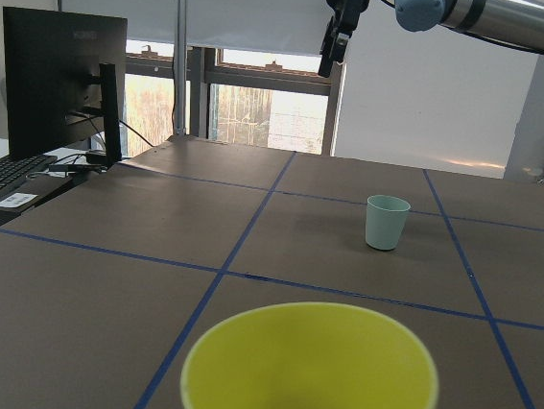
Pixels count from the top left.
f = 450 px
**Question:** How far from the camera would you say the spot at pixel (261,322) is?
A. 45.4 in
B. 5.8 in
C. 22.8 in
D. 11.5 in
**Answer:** B

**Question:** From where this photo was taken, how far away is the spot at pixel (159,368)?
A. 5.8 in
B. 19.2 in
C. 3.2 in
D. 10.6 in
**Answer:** B

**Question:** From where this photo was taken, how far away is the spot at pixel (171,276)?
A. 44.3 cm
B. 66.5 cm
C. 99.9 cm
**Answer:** B

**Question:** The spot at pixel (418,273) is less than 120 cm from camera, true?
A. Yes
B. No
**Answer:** A

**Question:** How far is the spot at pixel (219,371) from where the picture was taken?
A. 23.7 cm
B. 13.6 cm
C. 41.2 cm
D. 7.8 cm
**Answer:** B

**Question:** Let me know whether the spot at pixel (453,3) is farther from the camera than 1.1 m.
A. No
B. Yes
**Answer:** A

